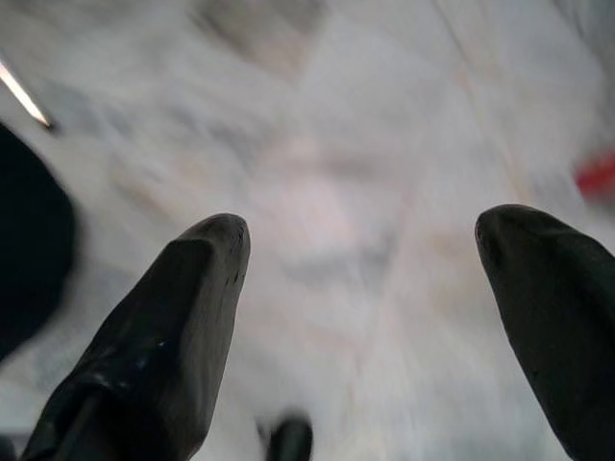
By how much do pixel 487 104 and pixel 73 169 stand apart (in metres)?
0.895

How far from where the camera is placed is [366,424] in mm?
638

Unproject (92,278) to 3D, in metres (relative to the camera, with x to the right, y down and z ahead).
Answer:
(-0.438, 0.109, 0.789)

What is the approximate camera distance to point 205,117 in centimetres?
83.6

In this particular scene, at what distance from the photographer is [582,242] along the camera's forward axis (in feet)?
0.233

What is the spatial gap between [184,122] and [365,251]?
475mm

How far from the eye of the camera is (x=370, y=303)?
2.295 feet

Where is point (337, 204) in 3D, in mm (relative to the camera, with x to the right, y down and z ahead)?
(62, -42, 780)

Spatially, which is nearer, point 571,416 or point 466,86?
point 571,416

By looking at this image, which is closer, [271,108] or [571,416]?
[571,416]

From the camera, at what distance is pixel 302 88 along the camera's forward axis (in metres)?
0.843

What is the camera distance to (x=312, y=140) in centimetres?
81.6

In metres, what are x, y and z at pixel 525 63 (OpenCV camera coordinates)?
(0.474, -0.350, 0.836)

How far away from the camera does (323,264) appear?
2.400ft

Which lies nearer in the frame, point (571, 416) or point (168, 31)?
point (571, 416)

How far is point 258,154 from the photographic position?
2.667 ft

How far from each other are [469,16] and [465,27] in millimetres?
31

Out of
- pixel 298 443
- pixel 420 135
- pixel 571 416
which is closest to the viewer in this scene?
pixel 571 416

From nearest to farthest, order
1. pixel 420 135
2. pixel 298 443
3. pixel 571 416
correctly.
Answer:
pixel 571 416 < pixel 298 443 < pixel 420 135

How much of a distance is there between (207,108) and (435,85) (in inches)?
19.53

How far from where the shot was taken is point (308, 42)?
87.2 centimetres

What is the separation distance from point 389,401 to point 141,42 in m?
0.921

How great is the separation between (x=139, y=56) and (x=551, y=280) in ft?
3.276
